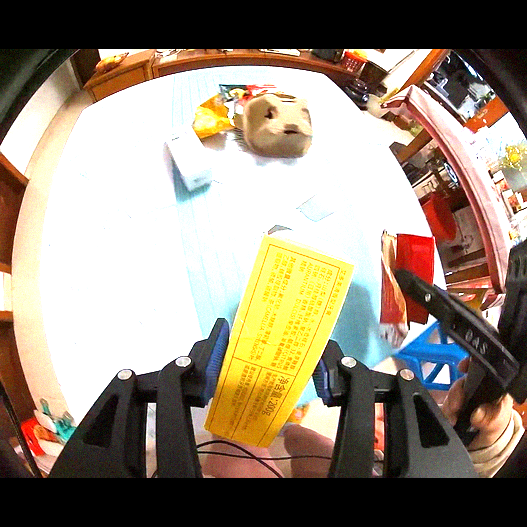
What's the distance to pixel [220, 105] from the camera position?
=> around 0.197 m
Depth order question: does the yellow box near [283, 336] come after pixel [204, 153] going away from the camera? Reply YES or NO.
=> NO
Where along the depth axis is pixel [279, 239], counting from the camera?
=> around 0.079 m
